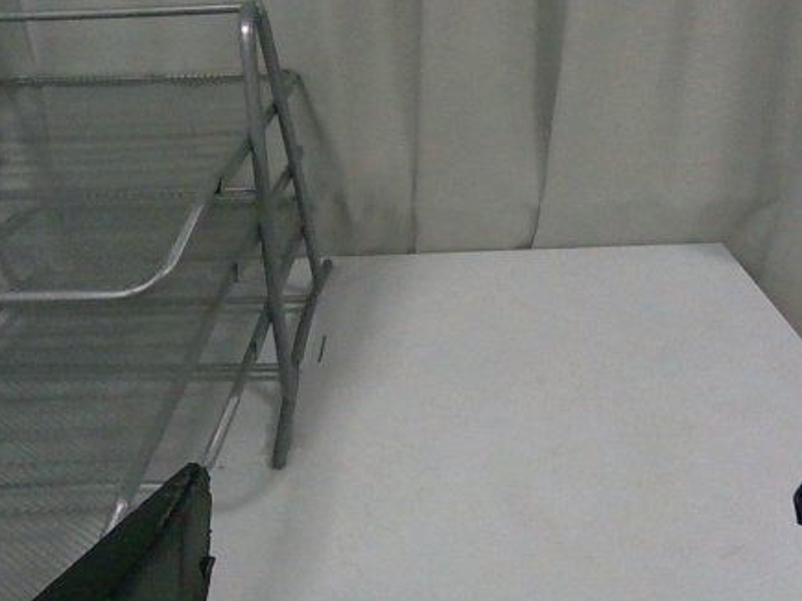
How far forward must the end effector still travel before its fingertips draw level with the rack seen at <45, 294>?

roughly 23.2 centimeters

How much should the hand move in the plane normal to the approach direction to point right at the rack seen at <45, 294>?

left: 19.1 centimeters, then down: 10.4 centimeters

